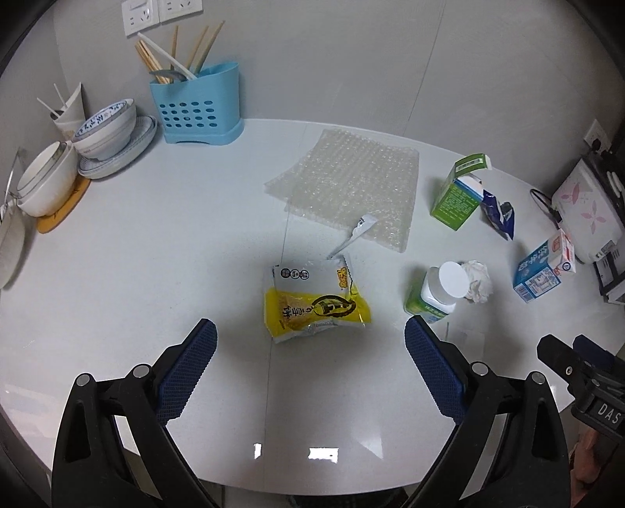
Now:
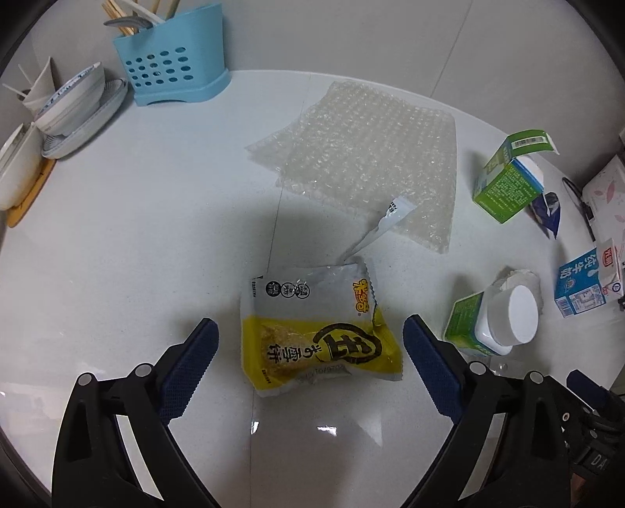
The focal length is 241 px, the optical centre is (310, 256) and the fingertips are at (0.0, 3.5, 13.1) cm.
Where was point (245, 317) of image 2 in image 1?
[267, 290]
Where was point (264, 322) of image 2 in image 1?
[280, 293]
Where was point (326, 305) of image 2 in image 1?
[320, 283]
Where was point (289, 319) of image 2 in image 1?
[296, 292]
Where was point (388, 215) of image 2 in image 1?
[358, 226]
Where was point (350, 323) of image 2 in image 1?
[335, 295]
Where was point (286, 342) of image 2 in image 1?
[294, 304]
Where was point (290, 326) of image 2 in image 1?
[297, 296]
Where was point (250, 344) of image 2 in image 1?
[270, 306]
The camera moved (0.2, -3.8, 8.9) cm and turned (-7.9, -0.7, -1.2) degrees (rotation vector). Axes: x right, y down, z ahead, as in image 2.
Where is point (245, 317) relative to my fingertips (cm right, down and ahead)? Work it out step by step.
Same point in image 1: (267, 290)
Lens distortion: small
Without the rotation = (267, 290) rotated by (7.9, 0.7, 1.2) degrees = (270, 256)
Shift in y = 256 - 317 = -61 px
Pixels from centre = 256 - 256 = 0 px
Depth = (focal length * move down - pixels from centre * move ahead) / shift = (241 * (-3.8) - 0 * 8.9) / (-61) = (-915.8 - 0) / (-61) = -915.8 / (-61) = 15.0 cm
Right of the camera: about -4.3 cm
Down from the camera: about 4.0 cm
Offset = (right, down, depth) - fingertips = (-4.3, 4.0, 15.0) - (0.0, 3.5, 13.1) = (-4.3, 0.5, 1.9) cm
Between the fingers? no
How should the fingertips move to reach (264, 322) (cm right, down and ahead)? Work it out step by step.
Same point in image 1: (280, 293)
Lens distortion: small
Without the rotation = (280, 293) rotated by (7.9, 0.7, 1.2) degrees = (283, 259)
Shift in y = 259 - 322 = -63 px
Pixels from centre = 259 - 256 = 3 px
Depth = (focal length * move down - pixels from centre * move ahead) / shift = (241 * (-3.8) - 3 * 8.9) / (-63) = (-915.8 - 26.7) / (-63) = -942.5 / (-63) = 15.0 cm
Right of the camera: about -3.0 cm
Down from the camera: about 4.3 cm
Offset = (right, down, depth) - fingertips = (-3.0, 4.3, 15.0) - (0.0, 3.5, 13.1) = (-3.0, 0.8, 1.9) cm
Between the fingers? no
